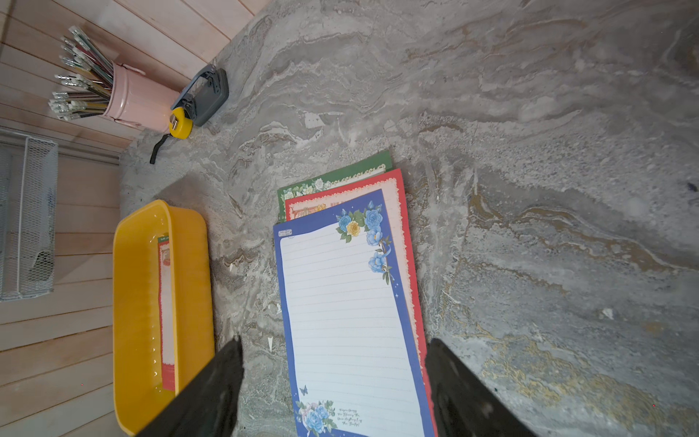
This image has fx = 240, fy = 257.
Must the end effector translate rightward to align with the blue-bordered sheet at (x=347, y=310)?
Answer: yes
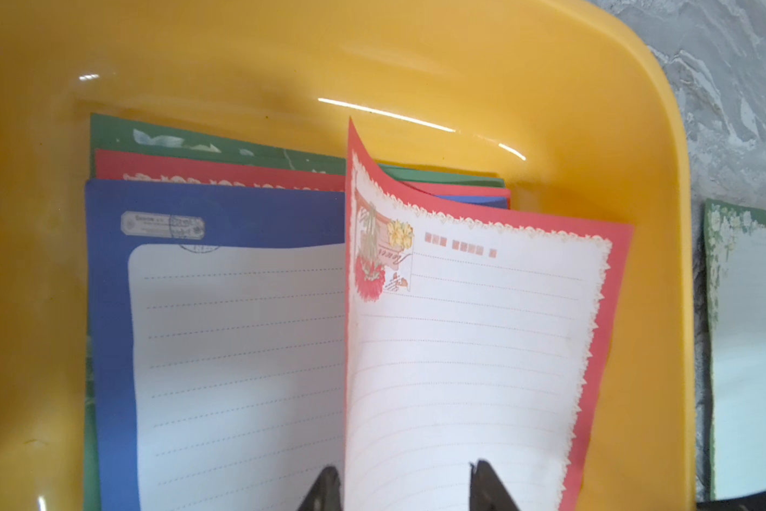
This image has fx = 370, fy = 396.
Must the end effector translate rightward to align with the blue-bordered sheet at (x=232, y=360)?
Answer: no
